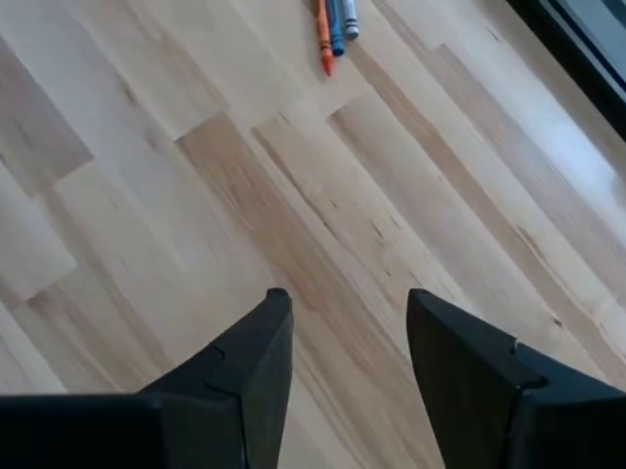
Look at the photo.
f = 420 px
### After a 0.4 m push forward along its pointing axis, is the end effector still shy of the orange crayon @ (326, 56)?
Nope

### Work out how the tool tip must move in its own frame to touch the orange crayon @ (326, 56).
4 mm to the left; 69 mm up; 218 mm forward

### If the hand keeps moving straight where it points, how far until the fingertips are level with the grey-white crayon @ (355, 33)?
232 mm

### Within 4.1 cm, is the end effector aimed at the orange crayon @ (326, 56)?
Nope

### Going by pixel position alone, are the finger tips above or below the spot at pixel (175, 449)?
Above

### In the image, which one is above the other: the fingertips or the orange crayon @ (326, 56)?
The orange crayon @ (326, 56)

